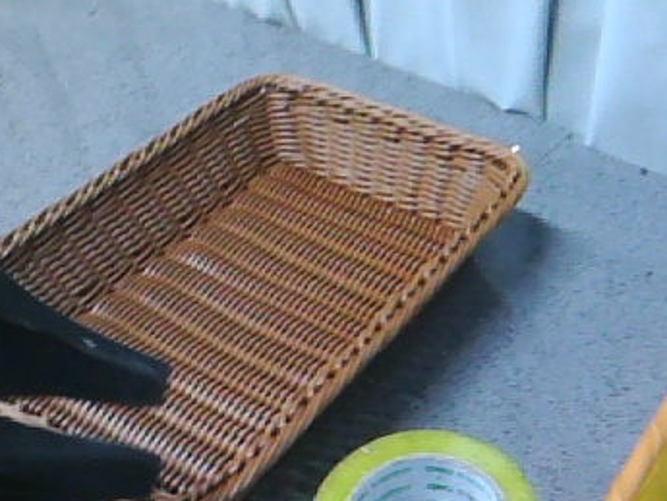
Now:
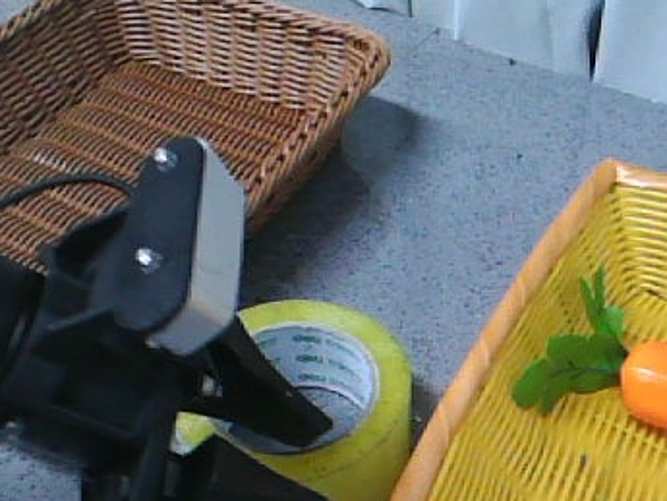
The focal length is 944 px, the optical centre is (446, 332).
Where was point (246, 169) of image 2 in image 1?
[383, 281]
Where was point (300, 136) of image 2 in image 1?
[441, 259]
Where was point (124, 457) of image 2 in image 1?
moved
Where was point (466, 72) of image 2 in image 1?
[598, 180]
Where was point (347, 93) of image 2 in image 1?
[486, 216]
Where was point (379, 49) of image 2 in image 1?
[519, 169]
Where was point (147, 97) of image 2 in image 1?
[292, 199]
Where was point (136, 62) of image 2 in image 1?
[283, 165]
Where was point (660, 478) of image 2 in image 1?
out of view
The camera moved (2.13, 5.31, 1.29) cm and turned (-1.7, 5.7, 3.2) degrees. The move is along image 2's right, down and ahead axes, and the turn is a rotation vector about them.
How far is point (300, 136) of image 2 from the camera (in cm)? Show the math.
Same point in image 1: (441, 259)
Lens distortion: small
Corrected for the turn = (441, 259) rotated by (1.7, -5.7, -3.2) degrees = (342, 233)
Parallax in y = 233 - 136 = 97 px
Pixels from centre = 233 - 332 = -99 px
Depth = (focal length * move down - pixels from centre * move ahead) / parallax = (944 * 5.31 - (-99) * 1.29) / 97 = (5012.64 - (-127.71)) / 97 = 5140.35 / 97 = 53.0 cm
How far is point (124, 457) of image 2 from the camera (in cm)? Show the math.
Same point in image 1: it moved, so can't triangulate
Depth by eye ~ 31.1 cm
